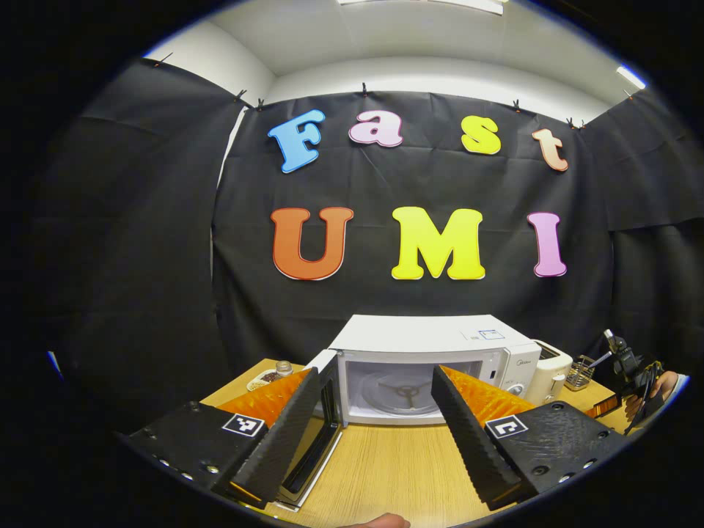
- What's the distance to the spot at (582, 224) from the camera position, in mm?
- Roughly 587 mm.
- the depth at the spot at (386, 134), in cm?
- Roughly 79.7 cm.
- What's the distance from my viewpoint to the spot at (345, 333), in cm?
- Roughly 44.3 cm.
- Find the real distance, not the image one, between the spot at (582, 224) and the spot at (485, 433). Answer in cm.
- Roughly 105.4 cm.
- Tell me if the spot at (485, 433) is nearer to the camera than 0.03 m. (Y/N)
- N.
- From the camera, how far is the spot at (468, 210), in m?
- Roughly 0.735 m.
